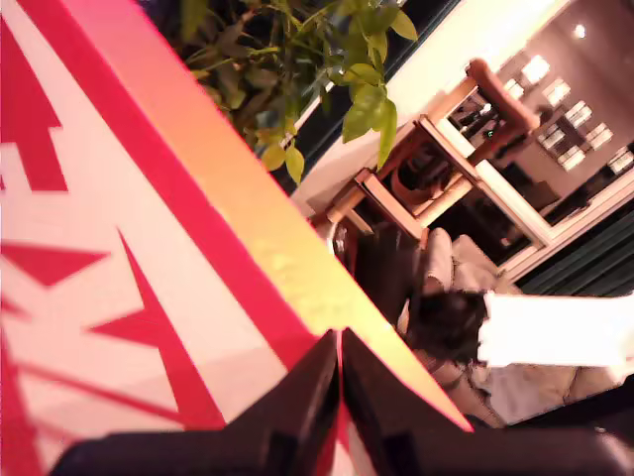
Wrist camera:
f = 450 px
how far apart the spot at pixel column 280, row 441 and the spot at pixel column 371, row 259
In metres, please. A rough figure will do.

The segment joining the spot at pixel column 280, row 441 and the spot at pixel column 371, row 259 has a length of 0.37 metres.

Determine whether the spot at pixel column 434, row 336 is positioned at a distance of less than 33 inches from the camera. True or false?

True

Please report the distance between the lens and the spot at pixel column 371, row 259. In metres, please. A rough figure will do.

The range from the camera to the spot at pixel column 371, row 259 is 0.43 metres.

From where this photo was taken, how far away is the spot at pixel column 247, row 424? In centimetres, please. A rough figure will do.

The z-distance from the camera to the spot at pixel column 247, row 424 is 8 centimetres.

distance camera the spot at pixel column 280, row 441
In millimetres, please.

The camera is separated from the spot at pixel column 280, row 441 by 64 millimetres.

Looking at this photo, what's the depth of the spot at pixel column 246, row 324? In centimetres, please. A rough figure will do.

Measured from the camera, the spot at pixel column 246, row 324 is 13 centimetres away.

